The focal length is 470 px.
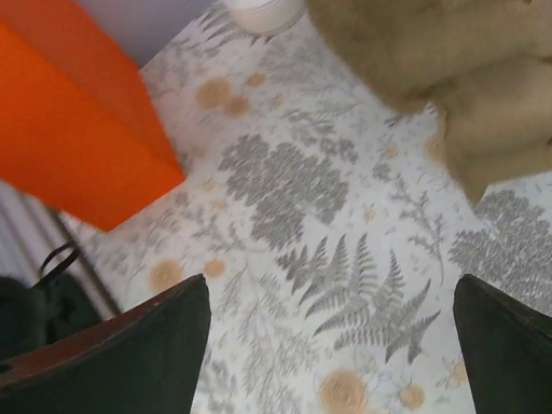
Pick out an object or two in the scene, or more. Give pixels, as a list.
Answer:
- carrier (475,61)

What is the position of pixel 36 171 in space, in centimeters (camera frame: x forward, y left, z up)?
(43.7, 20.8, 3.0)

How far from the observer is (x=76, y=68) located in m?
0.414

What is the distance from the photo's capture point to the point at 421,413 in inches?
13.53

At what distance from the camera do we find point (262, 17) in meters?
0.532

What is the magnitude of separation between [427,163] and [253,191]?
0.576 ft

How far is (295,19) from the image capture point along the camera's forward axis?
21.63 inches

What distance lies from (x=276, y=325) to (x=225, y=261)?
86 millimetres

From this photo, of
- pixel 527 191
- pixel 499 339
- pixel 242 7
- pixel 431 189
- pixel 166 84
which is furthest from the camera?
pixel 166 84

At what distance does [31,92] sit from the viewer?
14.86 inches

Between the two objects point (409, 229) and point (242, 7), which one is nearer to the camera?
point (409, 229)

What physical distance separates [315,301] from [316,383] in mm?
70

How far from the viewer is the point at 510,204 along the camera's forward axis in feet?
1.238

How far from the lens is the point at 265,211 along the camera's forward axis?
470 mm

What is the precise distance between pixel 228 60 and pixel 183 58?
6.5cm

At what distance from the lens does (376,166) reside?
1.447 feet

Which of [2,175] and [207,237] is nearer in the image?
[2,175]

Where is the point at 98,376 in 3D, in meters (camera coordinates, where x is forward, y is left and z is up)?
(0.084, 0.031, -0.030)
